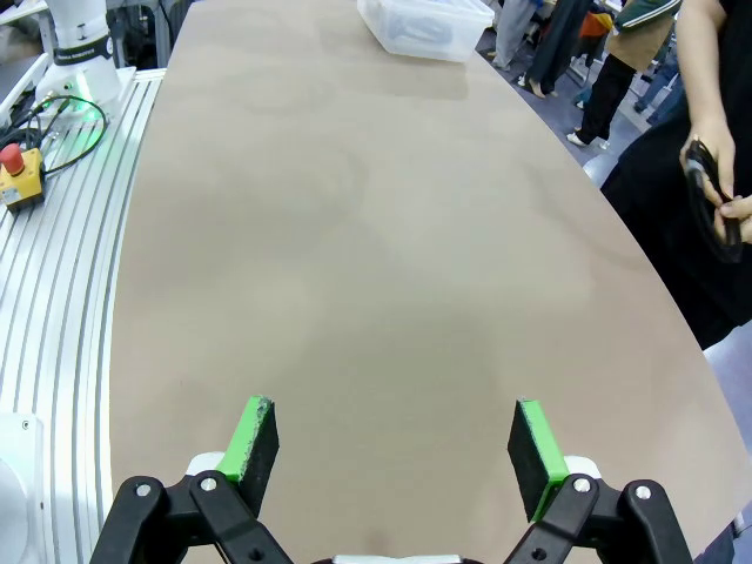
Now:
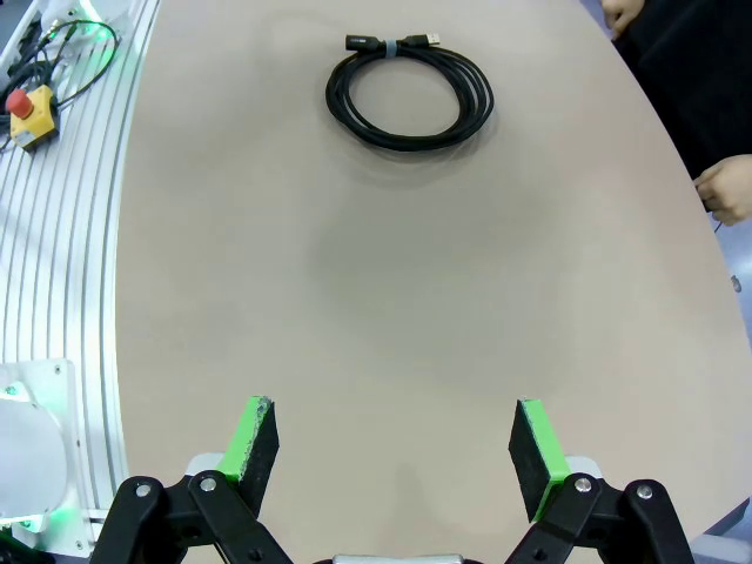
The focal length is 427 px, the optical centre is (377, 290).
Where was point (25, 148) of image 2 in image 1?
[9, 207]
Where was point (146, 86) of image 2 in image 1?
[148, 157]
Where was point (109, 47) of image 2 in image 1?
[98, 128]
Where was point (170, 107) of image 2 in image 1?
[173, 178]
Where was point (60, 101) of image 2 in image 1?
[47, 170]
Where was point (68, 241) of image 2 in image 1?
[46, 303]
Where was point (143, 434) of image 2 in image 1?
[134, 476]
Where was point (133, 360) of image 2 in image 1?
[127, 401]
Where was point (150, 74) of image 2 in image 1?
[153, 147]
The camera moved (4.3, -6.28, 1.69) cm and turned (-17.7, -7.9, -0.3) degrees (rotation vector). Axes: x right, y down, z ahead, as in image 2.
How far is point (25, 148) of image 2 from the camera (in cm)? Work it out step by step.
Same point in image 1: (9, 207)
Lens distortion: too large to triangulate
Estimated depth ≈ 49.4 cm
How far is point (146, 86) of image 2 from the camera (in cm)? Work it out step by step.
Same point in image 1: (148, 157)
Lens distortion: too large to triangulate
Estimated depth ≈ 37.7 cm
